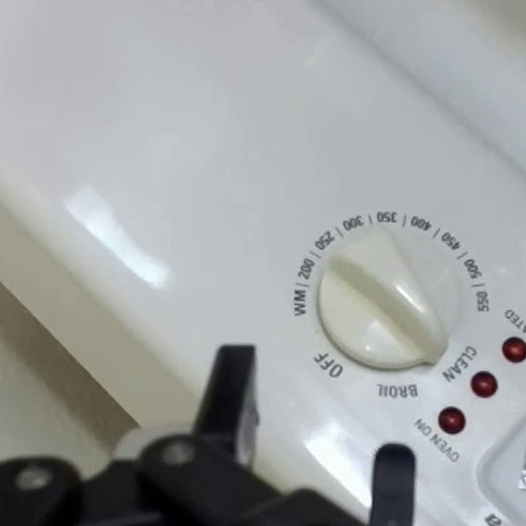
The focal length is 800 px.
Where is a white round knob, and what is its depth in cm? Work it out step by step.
Position in the image: (378, 313)
Edges: (336, 252), (415, 365)
Span in the image = sqrt((415 - 336)**2 + (365 - 252)**2) = 138 px
True span ~ 5.0 cm
Depth = focal length * true span / span in the image = 800 * 5.0 / 138 = 29.0 cm
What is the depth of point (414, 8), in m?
0.44
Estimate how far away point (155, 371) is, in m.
0.29
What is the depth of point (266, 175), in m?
0.30
